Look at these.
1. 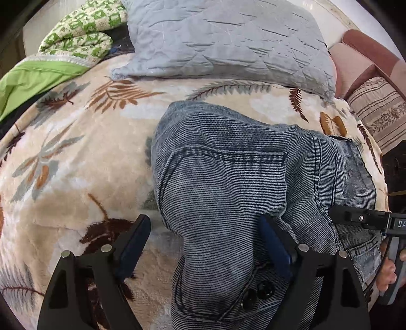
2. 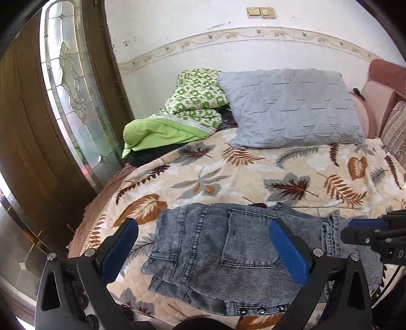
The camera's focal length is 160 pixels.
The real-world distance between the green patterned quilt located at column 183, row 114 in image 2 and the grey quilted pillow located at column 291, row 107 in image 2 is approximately 451 millimetres.
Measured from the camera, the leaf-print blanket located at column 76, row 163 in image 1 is 140 millimetres away.
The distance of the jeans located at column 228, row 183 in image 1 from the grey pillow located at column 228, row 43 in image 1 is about 306 millimetres.
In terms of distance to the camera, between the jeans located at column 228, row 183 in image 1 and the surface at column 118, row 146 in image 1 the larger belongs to the surface at column 118, row 146 in image 1.
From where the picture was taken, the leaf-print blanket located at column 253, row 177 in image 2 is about 436 millimetres away.
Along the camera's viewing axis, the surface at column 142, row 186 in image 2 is 487 millimetres out.
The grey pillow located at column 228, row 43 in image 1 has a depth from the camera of 231 millimetres.
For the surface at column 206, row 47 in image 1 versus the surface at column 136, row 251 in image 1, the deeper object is the surface at column 206, row 47 in image 1.
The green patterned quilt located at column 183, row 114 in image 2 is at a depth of 624 millimetres.
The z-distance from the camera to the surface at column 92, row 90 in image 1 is 228 millimetres.
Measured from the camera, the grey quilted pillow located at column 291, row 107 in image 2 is 497 millimetres away.
